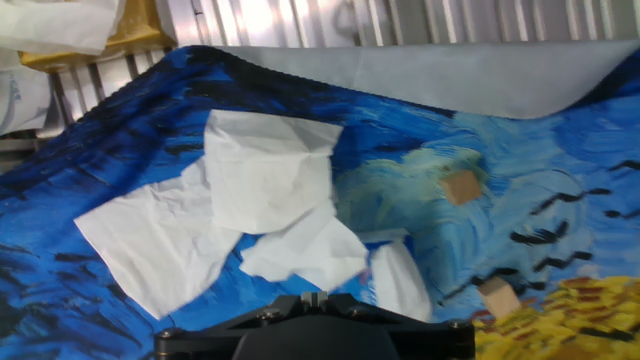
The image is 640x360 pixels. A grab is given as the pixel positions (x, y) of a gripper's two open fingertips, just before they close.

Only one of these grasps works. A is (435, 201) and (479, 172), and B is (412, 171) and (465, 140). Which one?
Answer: A

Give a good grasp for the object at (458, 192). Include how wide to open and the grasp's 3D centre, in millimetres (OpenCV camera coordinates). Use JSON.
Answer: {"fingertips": [[435, 196], [478, 175]], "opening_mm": 53, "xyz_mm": [147, 12, 495]}

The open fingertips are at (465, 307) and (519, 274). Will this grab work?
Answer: Yes

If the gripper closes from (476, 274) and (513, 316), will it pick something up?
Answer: Yes

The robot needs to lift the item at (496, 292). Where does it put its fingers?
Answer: [[474, 307], [515, 283]]

